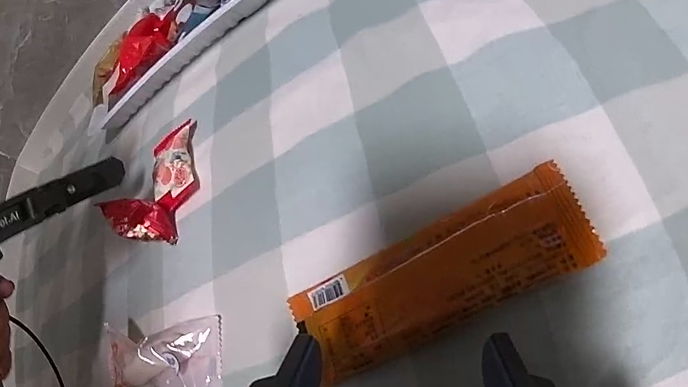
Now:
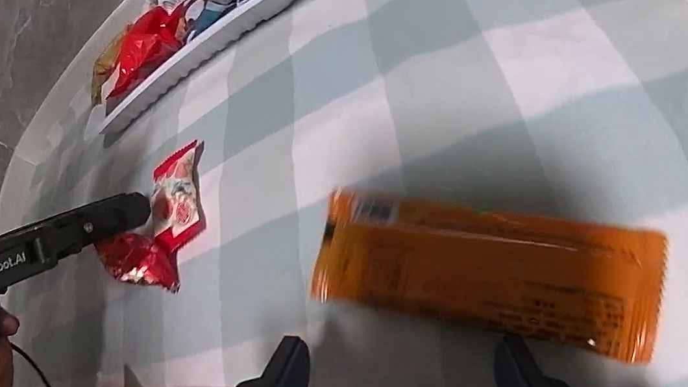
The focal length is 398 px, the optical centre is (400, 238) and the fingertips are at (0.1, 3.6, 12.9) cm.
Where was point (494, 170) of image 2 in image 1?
[425, 106]
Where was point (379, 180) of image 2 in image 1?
[337, 126]
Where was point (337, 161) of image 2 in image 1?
[305, 117]
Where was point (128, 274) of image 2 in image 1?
[132, 230]
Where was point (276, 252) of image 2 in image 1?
[257, 194]
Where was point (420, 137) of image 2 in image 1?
[368, 90]
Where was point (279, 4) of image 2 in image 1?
[256, 3]
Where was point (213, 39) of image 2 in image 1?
[200, 37]
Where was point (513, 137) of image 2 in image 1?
[440, 81]
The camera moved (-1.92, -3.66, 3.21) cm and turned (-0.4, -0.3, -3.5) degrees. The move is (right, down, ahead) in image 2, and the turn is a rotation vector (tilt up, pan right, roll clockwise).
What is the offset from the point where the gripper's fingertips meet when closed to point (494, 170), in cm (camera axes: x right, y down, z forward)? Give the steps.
Same point in image 1: (425, 106)
Lens distortion: too large to triangulate
Depth ≈ 14.4 cm
Right of the camera = (x - centre x) × depth / focal length = (494 - 400) × 14.4 / 398 = 3.4 cm
Down from the camera = (y - centre y) × depth / focal length = (170 - 238) × 14.4 / 398 = -2.5 cm
From the fingertips = (right, down, depth) - fingertips = (3.4, -2.5, 14.4) - (0.1, 3.6, 12.9) = (3.3, -6.1, 1.5) cm
Would the fingertips close on that exact spot? no
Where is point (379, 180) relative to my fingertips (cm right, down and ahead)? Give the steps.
Same point in image 1: (337, 126)
Lens distortion: too large to triangulate
Depth ≈ 16.4 cm
Right of the camera = (x - centre x) × depth / focal length = (379 - 400) × 16.4 / 398 = -0.9 cm
Down from the camera = (y - centre y) × depth / focal length = (180 - 238) × 16.4 / 398 = -2.4 cm
From the fingertips = (right, down, depth) - fingertips = (-0.9, -2.4, 16.4) - (0.1, 3.6, 12.9) = (-1.0, -6.0, 3.5) cm
Would the fingertips close on that exact spot? no
